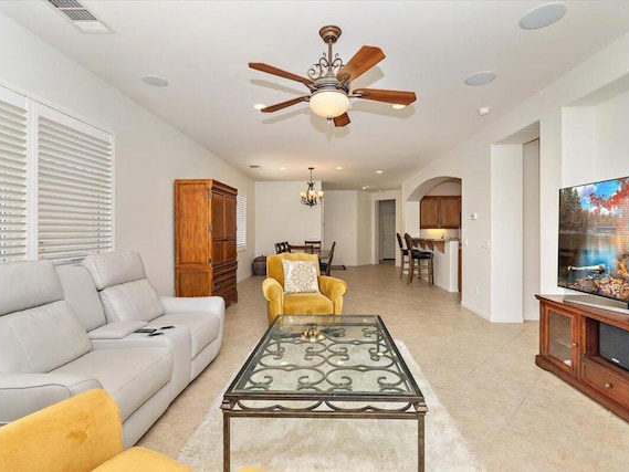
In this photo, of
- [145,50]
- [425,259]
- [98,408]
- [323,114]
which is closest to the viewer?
[98,408]

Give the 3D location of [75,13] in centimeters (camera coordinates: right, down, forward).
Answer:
(-158, -148, 226)

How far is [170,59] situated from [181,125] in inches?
73.2

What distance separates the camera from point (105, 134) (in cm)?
334

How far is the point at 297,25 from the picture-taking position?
231 centimetres

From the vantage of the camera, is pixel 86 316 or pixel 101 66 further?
pixel 101 66

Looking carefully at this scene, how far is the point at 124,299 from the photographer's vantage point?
2.77m

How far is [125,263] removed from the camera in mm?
3022

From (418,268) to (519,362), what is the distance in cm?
482

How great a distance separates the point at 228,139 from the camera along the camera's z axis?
524cm

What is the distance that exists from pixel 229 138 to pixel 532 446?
5.00 meters

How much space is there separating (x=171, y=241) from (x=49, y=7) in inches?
112

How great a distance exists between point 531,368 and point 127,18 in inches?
166

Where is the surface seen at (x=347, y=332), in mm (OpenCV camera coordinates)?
(266, 755, 2590)

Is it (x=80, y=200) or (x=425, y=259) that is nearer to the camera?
(x=80, y=200)

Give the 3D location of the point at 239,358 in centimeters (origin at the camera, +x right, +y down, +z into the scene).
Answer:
(-72, 118, 322)

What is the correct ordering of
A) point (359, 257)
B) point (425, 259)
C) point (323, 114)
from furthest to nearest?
point (359, 257)
point (425, 259)
point (323, 114)

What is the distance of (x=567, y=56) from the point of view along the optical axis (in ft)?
8.68

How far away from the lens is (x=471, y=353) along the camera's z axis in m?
3.30

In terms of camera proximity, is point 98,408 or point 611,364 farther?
point 611,364

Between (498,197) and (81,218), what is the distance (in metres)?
4.79

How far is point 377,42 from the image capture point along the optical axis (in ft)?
8.17

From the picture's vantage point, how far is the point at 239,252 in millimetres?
7962
